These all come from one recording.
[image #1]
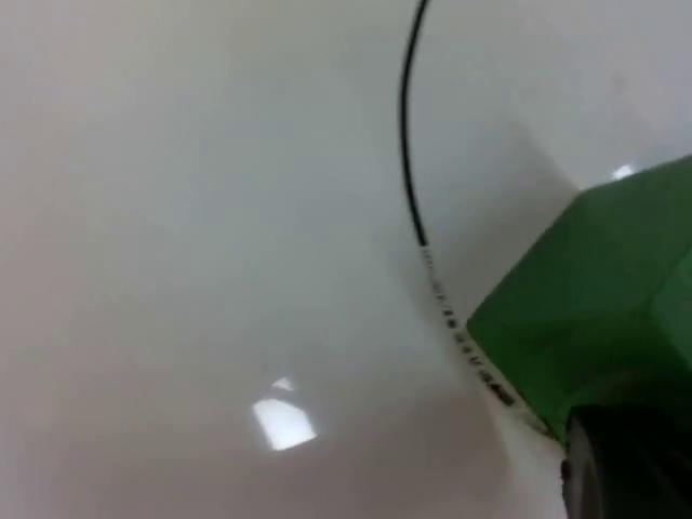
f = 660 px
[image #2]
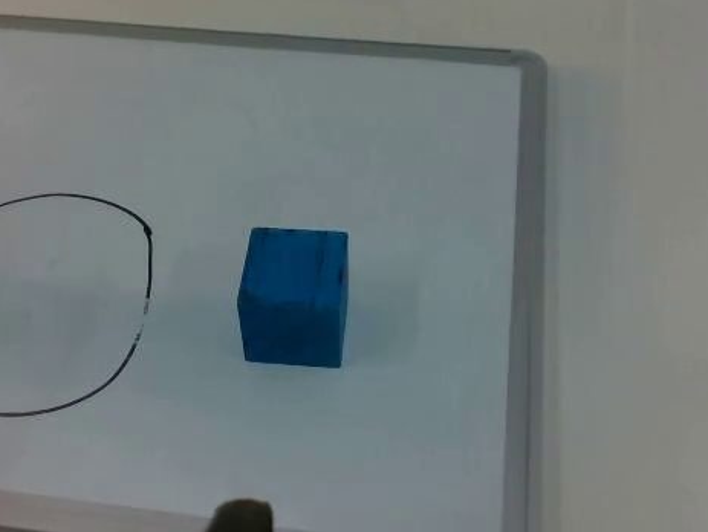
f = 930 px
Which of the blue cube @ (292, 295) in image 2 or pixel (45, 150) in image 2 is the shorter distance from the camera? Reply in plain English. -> The blue cube @ (292, 295) in image 2 sits closer.
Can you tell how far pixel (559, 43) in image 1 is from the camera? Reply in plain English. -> About 17.1 centimetres.
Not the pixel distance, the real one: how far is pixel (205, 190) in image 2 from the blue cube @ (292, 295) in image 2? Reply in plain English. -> approx 15.2 centimetres
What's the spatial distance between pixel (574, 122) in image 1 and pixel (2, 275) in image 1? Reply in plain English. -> The distance is about 13.3 centimetres.
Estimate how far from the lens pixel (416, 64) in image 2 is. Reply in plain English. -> Somewhere near 64.1 centimetres.
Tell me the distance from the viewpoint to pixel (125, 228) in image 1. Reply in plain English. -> It's about 12.3 centimetres away.
